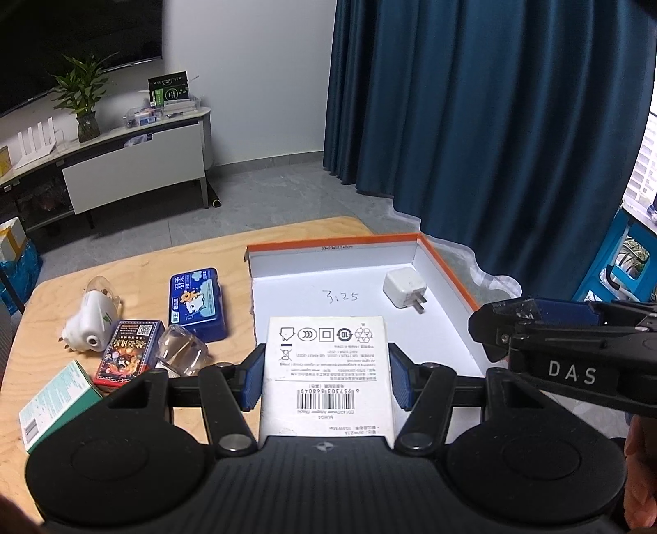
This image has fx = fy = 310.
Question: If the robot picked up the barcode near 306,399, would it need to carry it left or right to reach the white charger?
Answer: right

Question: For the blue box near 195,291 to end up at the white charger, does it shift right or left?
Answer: right

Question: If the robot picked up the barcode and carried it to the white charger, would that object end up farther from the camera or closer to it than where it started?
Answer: farther

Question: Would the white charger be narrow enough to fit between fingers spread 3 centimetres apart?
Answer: No.

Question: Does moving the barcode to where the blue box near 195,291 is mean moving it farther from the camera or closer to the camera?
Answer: farther

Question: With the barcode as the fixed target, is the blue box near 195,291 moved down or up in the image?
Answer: down

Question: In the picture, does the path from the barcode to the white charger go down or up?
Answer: up

